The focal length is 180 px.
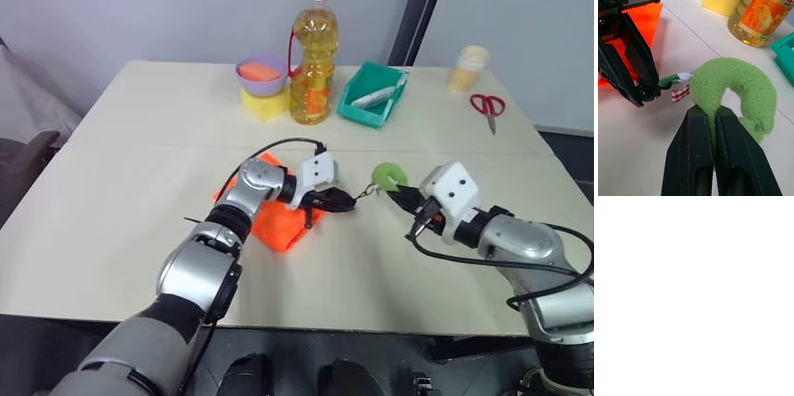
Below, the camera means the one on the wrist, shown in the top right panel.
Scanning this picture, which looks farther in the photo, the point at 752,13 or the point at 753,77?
the point at 752,13

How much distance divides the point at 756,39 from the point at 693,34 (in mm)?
134

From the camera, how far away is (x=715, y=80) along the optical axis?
8.7 cm

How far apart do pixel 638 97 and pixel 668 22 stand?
0.24 metres

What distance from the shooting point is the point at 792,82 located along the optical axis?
35.0 cm

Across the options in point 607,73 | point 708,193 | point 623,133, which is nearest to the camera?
point 708,193

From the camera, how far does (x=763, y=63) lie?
36.6 cm

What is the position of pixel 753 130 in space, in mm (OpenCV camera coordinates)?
(29, 16, 93)

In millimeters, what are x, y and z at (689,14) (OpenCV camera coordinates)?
(-13, -175, 377)

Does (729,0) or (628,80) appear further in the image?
(729,0)

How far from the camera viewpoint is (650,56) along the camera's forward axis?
0.476 ft

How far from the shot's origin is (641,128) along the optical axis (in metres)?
0.19

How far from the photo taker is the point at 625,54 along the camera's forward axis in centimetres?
15.8

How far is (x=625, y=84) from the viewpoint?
124mm

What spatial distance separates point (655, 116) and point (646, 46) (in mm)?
82

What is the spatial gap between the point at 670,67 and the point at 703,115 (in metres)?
0.19

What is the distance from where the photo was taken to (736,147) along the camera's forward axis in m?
0.07

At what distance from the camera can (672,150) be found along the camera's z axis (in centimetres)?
6.7

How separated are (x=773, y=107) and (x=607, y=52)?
0.356 ft

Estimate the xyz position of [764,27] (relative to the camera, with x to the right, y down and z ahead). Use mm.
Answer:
(133, -136, 355)

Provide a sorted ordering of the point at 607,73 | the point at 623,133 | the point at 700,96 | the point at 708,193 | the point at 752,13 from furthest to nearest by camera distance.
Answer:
1. the point at 752,13
2. the point at 623,133
3. the point at 607,73
4. the point at 700,96
5. the point at 708,193

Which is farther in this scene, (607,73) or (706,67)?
(607,73)

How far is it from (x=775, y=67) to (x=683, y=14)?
8.43 inches
